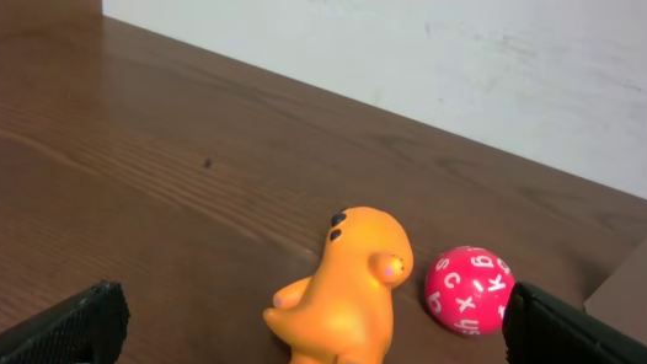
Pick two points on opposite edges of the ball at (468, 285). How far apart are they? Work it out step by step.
Actual size ≈ 6.2 cm
Opposite edges: (455, 330), (480, 249)
Size in pixels = √((480 - 455)² + (330 - 249)²) = 85 px
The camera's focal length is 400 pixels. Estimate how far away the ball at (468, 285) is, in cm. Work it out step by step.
Distance from the camera = focal length × actual size / size in pixels = 400 × 6.2 / 85 = 29.2 cm
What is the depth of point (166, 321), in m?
0.261
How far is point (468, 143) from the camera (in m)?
0.585
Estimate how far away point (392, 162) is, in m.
0.493
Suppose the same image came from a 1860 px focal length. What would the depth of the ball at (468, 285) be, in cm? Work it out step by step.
Distance from the camera = focal length × actual size / size in pixels = 1860 × 6.2 / 85 = 135.7 cm
